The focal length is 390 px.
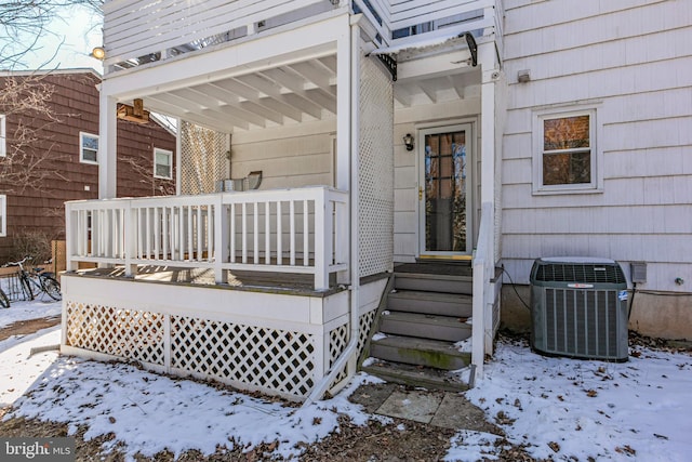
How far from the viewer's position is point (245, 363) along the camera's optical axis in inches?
148

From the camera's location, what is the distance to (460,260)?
17.8 feet

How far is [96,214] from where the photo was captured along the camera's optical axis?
5012mm

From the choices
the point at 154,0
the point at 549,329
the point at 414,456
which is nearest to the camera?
the point at 414,456

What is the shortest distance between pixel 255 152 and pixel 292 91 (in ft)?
6.93

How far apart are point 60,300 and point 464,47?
8815mm

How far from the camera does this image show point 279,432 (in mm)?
2775

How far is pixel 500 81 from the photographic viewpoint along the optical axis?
13.4 ft

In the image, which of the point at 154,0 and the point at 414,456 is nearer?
the point at 414,456

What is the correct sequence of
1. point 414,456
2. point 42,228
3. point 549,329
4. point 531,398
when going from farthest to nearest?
1. point 42,228
2. point 549,329
3. point 531,398
4. point 414,456

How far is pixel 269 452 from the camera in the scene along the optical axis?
258 cm

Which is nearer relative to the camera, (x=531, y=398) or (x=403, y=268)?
(x=531, y=398)

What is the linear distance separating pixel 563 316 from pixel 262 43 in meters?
4.12

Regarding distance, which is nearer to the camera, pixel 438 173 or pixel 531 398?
pixel 531 398

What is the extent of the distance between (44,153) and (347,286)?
1136 centimetres

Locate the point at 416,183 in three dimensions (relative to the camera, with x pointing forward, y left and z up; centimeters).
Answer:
(568, -102, 68)

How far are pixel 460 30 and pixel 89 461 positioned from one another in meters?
4.89

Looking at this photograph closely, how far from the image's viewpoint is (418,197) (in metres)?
5.66

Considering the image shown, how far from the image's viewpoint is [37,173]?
10.9 meters

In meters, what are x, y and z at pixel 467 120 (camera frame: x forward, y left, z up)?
(5.37, -1.65, 1.50)

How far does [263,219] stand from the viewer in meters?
6.76

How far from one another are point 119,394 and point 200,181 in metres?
4.20

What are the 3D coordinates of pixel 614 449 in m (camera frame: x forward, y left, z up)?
(2.39, -1.63, -1.32)
